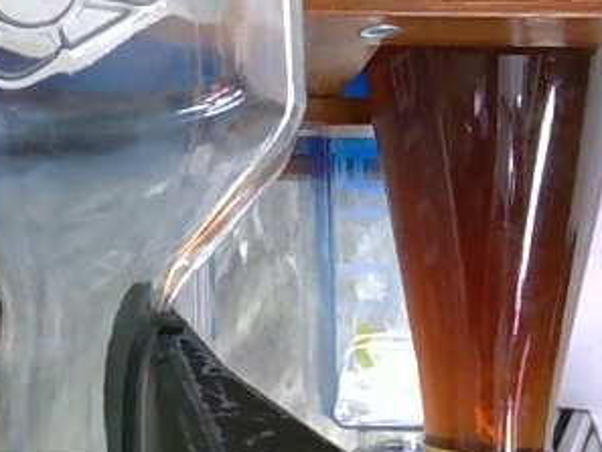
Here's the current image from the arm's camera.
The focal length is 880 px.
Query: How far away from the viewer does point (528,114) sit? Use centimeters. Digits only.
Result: 22.6
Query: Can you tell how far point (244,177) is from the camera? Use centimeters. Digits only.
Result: 11.0
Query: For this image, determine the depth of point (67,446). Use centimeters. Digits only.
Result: 10.8
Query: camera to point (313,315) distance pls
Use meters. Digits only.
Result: 0.360
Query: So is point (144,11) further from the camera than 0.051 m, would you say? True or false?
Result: true
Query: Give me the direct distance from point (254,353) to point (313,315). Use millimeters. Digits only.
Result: 46
